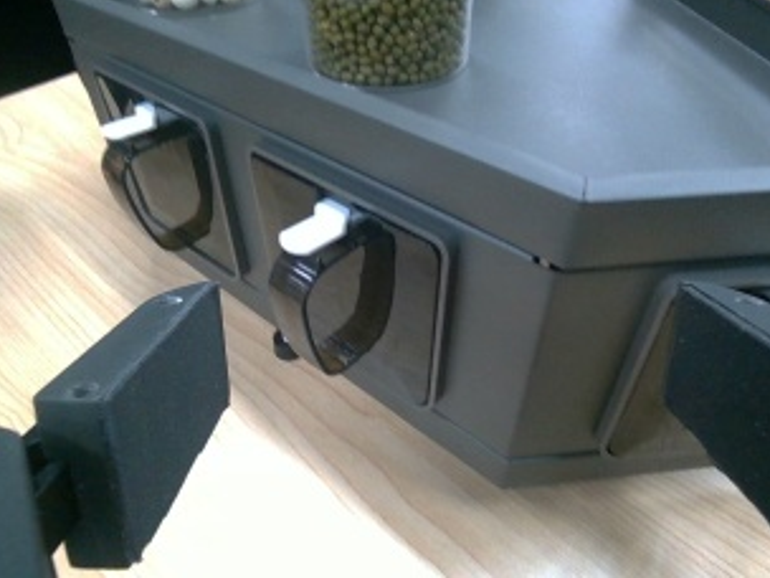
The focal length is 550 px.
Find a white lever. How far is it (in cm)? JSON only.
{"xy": [320, 229], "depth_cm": 16.7}
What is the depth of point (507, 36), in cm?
24.5
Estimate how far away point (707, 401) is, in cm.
8.9
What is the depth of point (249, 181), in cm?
20.8
